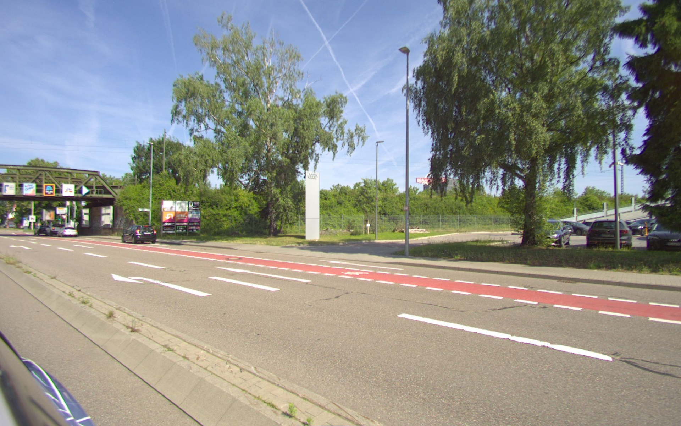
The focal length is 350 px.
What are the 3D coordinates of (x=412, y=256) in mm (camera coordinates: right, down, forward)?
(3810, 2130, 17455)

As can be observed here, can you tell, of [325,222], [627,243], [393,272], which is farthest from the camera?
[325,222]

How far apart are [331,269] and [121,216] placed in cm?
4202

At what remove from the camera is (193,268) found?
474 inches

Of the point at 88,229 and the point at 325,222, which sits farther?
the point at 88,229

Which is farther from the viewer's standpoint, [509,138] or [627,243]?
[627,243]

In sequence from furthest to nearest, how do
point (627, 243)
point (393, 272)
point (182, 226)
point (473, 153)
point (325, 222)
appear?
point (325, 222)
point (182, 226)
point (627, 243)
point (473, 153)
point (393, 272)

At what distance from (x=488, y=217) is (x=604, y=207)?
23846mm

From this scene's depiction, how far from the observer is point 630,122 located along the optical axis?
12.7m

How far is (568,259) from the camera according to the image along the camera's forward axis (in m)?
13.8

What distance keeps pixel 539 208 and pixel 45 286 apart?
744 inches

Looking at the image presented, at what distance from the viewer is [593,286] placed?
9.83 meters

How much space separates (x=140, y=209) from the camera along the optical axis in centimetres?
3807

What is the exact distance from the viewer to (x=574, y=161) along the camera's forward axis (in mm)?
13568

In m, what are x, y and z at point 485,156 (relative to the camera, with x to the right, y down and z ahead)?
(6.90, -2.48, 16.25)

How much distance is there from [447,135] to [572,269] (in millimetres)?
7377

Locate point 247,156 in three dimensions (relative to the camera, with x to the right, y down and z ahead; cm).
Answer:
(-665, -402, 2669)

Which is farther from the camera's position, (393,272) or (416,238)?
(416,238)

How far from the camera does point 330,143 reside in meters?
31.2

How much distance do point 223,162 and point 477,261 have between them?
1838 cm

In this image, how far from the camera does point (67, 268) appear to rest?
11.5 metres

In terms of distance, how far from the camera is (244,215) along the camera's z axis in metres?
45.5

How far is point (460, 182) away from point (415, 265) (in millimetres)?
5706
